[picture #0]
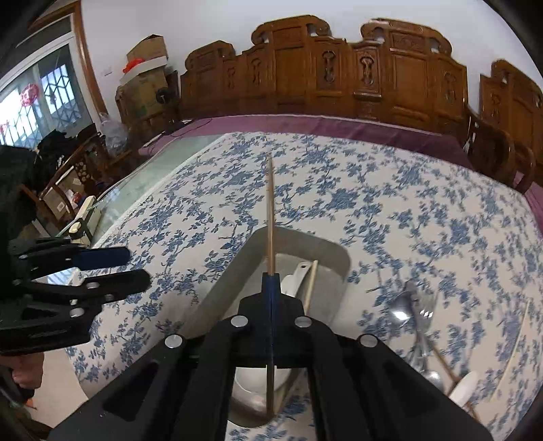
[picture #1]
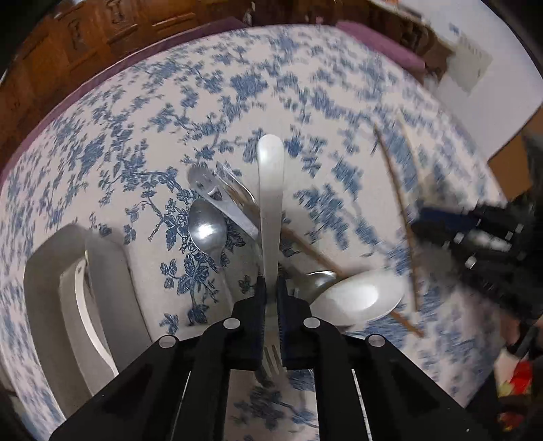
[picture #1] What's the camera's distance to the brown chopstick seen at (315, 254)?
15.8 centimeters
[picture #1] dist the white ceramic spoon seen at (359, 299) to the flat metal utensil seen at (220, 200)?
11.5 centimeters
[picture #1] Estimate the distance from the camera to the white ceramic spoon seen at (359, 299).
12.7 centimeters
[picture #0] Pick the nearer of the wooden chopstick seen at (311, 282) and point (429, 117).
the wooden chopstick seen at (311, 282)
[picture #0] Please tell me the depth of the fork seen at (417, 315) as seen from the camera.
19.0 centimeters
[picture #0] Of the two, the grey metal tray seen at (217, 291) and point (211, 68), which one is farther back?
point (211, 68)
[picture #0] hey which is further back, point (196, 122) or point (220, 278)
point (196, 122)
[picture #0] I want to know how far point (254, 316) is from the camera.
9.1 centimeters
